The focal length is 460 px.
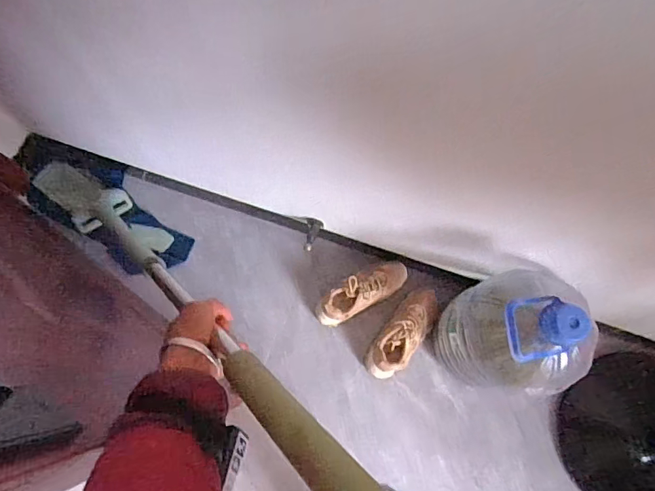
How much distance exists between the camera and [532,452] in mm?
1089

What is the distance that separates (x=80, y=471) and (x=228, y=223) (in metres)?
0.898

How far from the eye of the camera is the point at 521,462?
1.087 meters

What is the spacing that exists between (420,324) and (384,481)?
0.378 metres

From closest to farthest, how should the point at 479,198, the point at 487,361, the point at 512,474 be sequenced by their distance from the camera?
the point at 487,361, the point at 479,198, the point at 512,474

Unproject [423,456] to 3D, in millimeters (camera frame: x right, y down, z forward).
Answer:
(230, 507, 1096)

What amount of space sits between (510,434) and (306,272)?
63.6 centimetres

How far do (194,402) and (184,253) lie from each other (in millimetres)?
869

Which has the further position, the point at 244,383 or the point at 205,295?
the point at 205,295

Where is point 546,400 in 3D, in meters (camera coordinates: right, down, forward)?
(0.536, 0.379, 1.119)

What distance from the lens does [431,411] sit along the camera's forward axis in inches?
44.19

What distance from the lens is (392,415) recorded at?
1.120m

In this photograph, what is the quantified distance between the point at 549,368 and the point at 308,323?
57.1cm

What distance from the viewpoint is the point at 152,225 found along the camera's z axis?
4.017 feet

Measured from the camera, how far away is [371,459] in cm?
109.4

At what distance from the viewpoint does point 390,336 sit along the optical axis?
107.3cm

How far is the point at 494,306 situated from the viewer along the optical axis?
2.794ft

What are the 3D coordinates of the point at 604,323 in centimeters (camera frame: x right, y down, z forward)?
(70.0, 19.6, 115.7)

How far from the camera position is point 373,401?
44.25 inches

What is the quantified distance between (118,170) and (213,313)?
91.9 centimetres

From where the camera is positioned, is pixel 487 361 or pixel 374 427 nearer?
pixel 487 361

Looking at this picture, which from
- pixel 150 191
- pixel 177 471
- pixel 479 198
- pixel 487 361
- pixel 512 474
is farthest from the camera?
pixel 150 191
